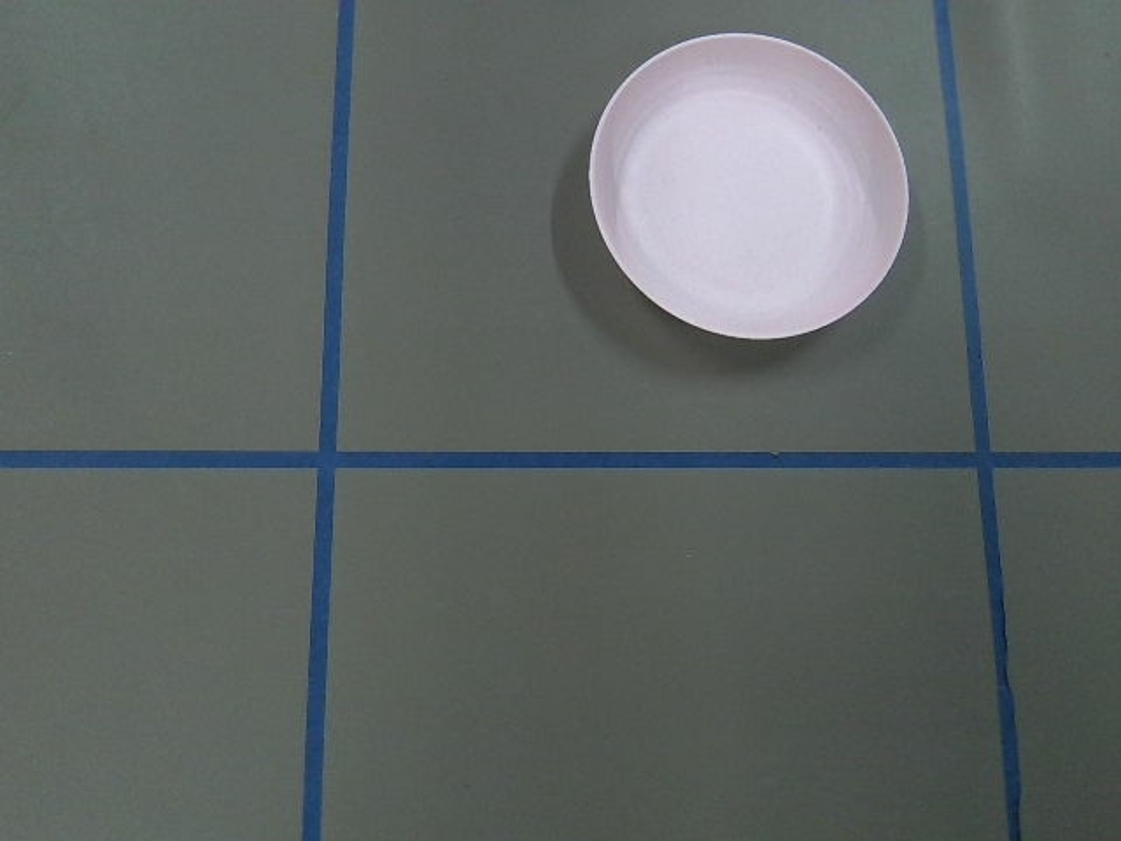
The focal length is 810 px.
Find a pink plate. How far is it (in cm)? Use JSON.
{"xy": [748, 174], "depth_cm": 52.1}
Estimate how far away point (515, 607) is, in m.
0.471
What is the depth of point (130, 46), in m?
0.507
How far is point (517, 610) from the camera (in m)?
0.471
